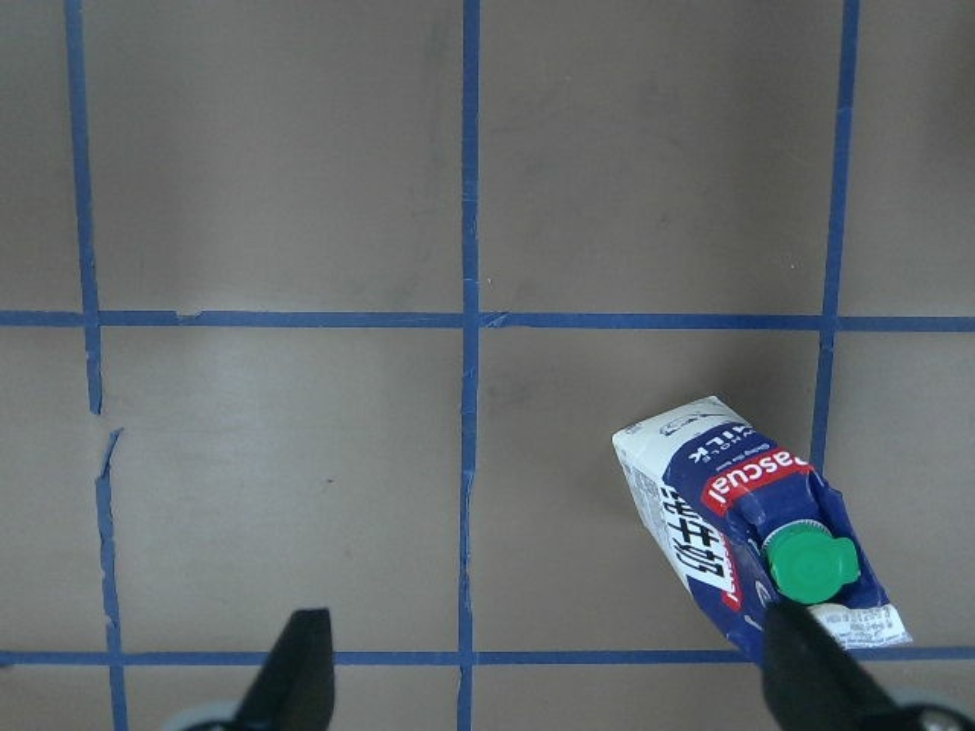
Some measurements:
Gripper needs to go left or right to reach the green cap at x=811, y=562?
Hmm, right.
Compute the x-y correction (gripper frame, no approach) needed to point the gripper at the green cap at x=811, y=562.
Go 0.120 meters right and 0.035 meters down.
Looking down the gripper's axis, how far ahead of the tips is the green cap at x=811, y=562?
Roughly 0.129 meters ahead of the tips.
